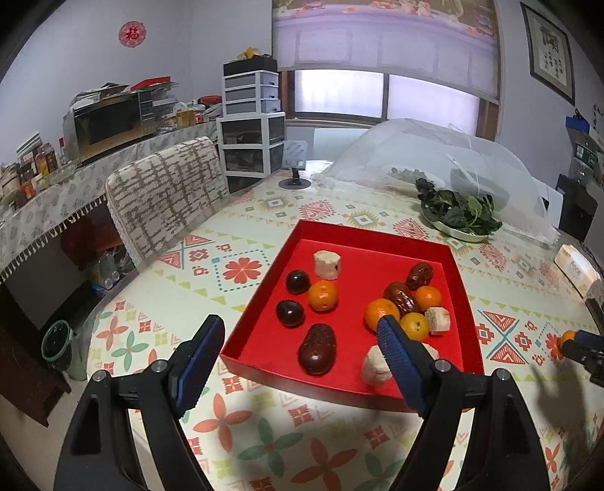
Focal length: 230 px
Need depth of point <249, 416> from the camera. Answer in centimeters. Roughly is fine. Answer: 15
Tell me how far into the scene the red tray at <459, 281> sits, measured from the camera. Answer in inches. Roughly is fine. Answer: 9
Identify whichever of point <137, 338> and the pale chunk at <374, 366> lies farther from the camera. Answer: point <137, 338>
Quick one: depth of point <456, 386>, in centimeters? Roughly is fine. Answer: 6
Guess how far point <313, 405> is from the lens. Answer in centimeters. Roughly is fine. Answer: 16
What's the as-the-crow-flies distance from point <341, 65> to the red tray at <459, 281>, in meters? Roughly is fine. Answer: 1.48
